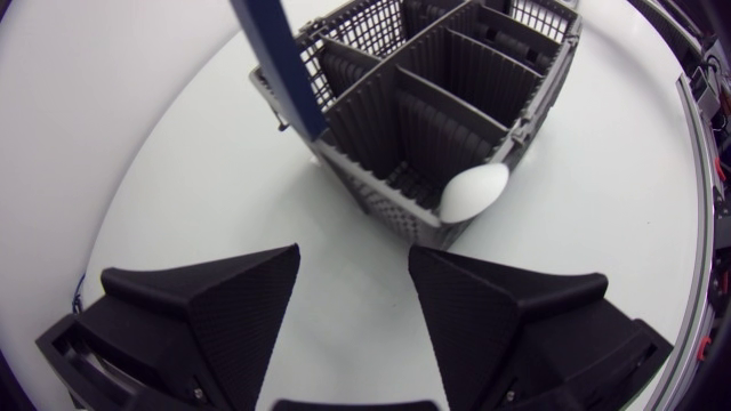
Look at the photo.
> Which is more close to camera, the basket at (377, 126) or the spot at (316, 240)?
basket at (377, 126)
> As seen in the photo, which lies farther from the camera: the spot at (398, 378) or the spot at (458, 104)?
spot at (398, 378)
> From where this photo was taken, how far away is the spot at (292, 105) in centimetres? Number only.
9.2
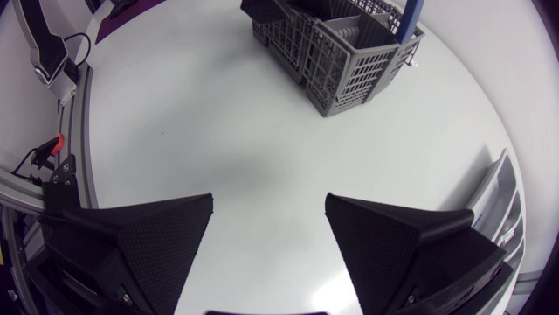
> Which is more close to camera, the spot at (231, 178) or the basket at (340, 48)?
basket at (340, 48)
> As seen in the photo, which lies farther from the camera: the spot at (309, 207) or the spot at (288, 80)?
spot at (288, 80)
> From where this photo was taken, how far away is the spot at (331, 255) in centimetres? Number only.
18.6
